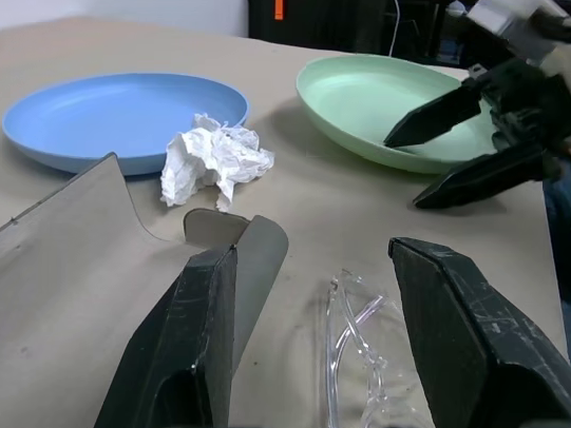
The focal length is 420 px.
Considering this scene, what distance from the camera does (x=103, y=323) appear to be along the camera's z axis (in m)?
0.177

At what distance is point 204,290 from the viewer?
2.95 inches

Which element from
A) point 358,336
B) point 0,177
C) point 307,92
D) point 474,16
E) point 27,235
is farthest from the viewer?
point 307,92

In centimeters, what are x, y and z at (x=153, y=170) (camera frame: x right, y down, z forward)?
(-8.6, -2.9, 26.9)

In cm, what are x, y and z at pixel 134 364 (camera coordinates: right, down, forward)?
(-2.3, 2.3, 6.3)

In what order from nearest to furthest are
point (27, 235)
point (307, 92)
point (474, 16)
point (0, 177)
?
point (27, 235) < point (474, 16) < point (0, 177) < point (307, 92)

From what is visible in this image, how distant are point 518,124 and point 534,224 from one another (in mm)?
60

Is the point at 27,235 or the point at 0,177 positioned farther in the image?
the point at 0,177

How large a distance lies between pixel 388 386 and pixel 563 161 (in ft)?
0.600

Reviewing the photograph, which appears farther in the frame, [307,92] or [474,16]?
[307,92]

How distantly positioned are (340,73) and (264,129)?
12.8 centimetres

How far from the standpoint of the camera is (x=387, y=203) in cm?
26.4

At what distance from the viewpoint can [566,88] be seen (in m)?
0.229

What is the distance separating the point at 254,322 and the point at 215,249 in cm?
7.7

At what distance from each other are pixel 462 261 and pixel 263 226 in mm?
123

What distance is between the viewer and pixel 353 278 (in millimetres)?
209

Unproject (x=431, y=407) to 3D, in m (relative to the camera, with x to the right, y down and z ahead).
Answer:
(0.029, 0.038, 0.083)

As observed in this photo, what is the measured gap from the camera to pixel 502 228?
0.246 metres

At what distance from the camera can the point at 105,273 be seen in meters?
0.193

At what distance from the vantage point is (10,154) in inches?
11.47

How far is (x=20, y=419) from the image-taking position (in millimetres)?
140

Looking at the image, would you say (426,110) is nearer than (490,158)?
No

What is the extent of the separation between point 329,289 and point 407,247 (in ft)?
0.354
